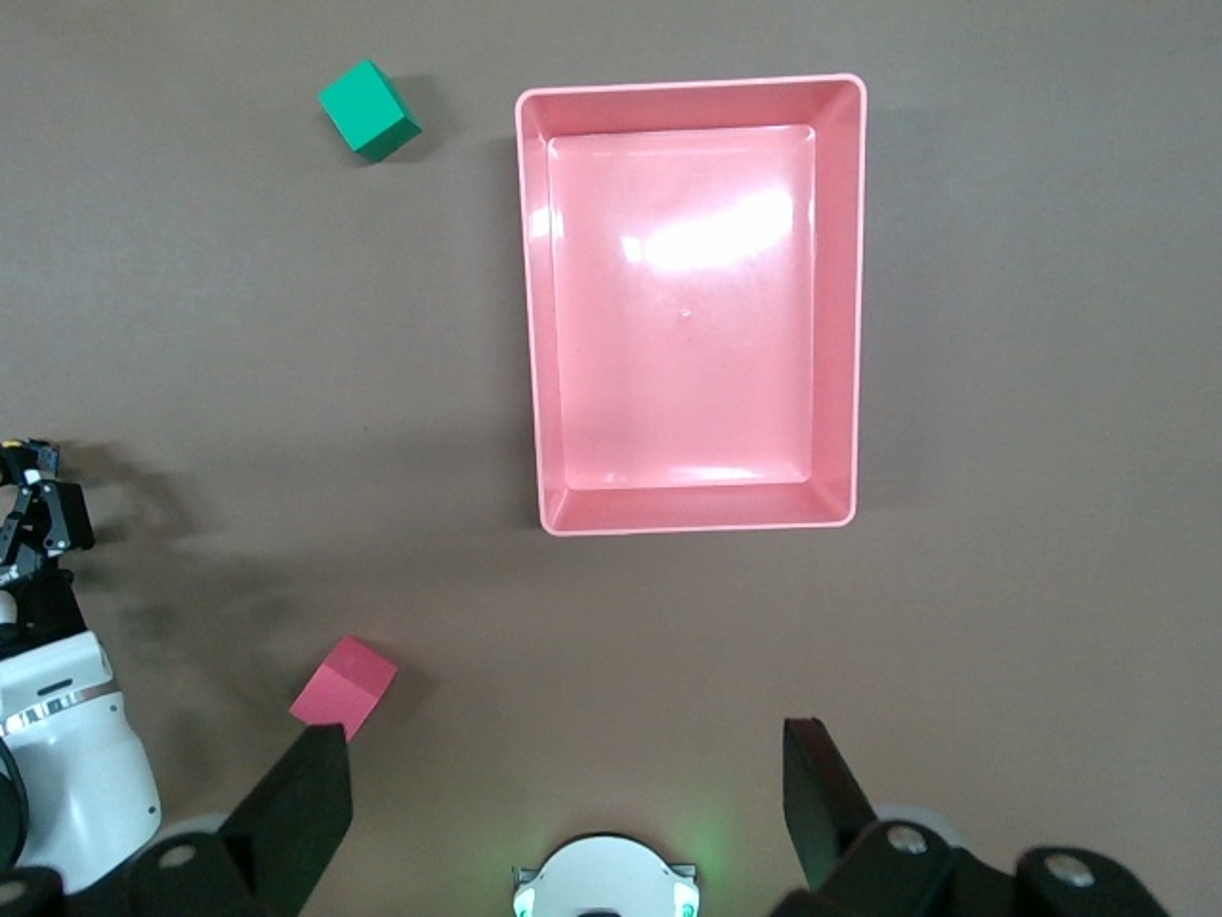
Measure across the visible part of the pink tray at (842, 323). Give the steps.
Physical size ≈ 32.5 cm
Edge pixels: (689, 85), (707, 530)
Apparent size = √((707 − 689)² + (530 − 85)²) = 445 px
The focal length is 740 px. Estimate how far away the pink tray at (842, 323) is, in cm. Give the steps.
Distance = focal length × physical size / apparent size = 740 × 32.5 / 445 = 54.0 cm
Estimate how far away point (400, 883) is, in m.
0.766
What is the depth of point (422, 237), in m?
0.623
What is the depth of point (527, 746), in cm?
72.7
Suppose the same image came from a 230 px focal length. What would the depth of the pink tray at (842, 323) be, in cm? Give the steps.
Distance = focal length × physical size / apparent size = 230 × 32.5 / 445 = 16.8 cm
